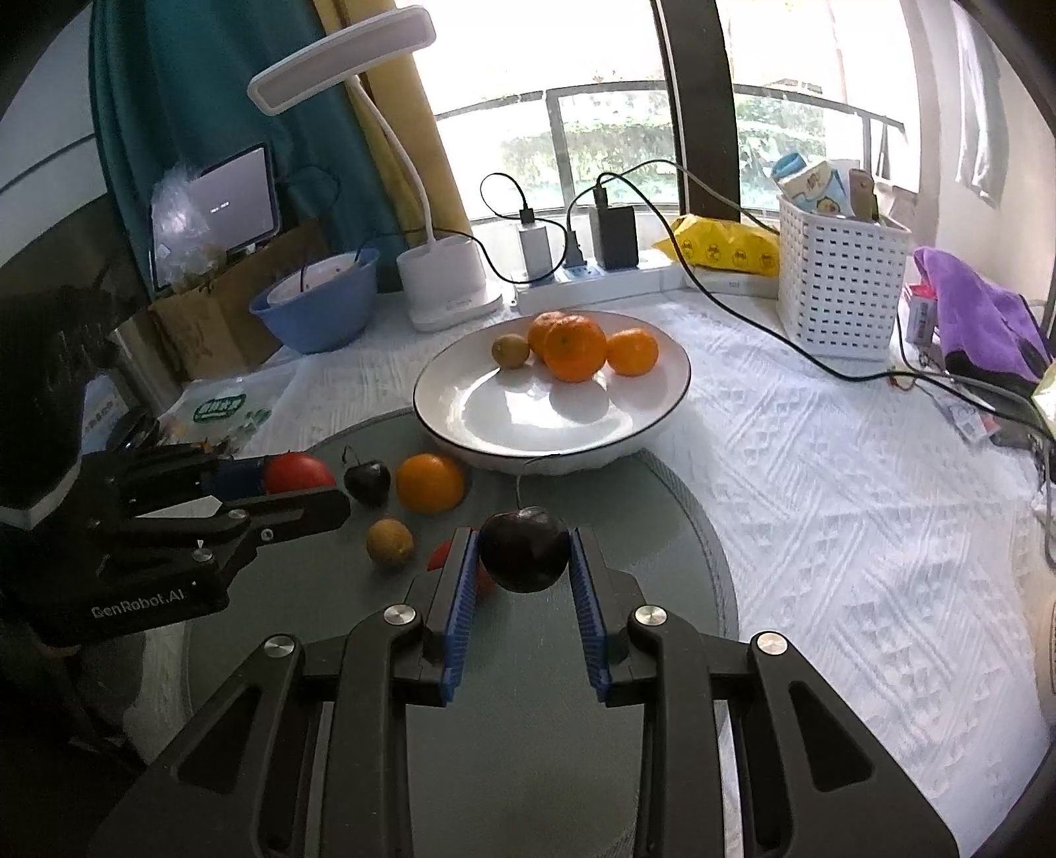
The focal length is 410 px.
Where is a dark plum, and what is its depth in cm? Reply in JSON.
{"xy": [525, 552], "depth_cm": 10.9}
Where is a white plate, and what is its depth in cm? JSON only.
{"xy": [528, 416], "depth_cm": 25.8}
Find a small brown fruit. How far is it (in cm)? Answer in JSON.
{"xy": [510, 348], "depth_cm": 29.6}
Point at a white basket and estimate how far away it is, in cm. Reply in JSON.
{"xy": [839, 284], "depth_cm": 21.6}
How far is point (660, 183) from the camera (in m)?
1.314
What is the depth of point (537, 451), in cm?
23.2
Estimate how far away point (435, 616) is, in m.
0.077
